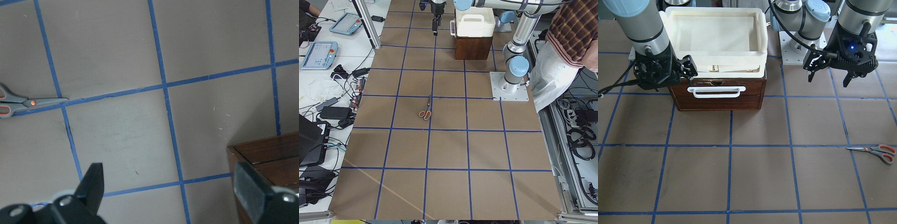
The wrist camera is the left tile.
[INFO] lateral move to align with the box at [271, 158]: right by 19.8 cm
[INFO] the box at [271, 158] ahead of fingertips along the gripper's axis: 22.7 cm
